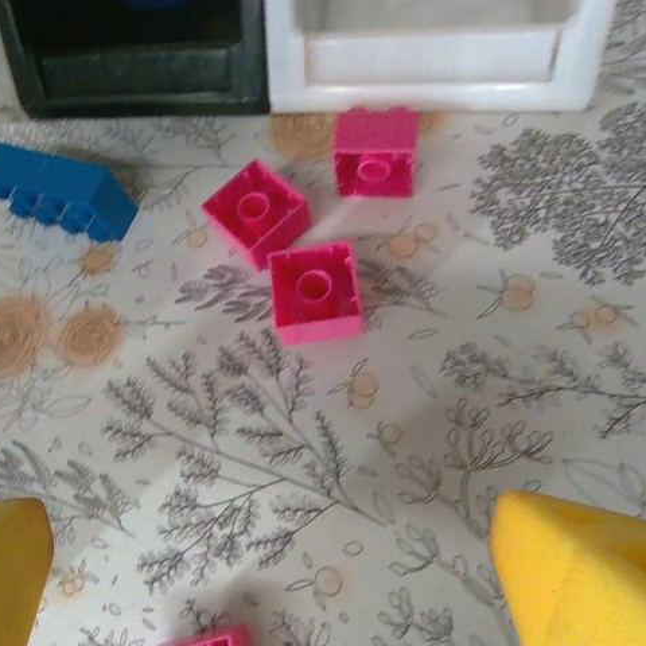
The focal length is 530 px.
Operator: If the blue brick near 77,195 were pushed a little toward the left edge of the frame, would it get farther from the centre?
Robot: Yes
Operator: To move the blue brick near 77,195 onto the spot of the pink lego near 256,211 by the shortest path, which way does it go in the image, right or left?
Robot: Right
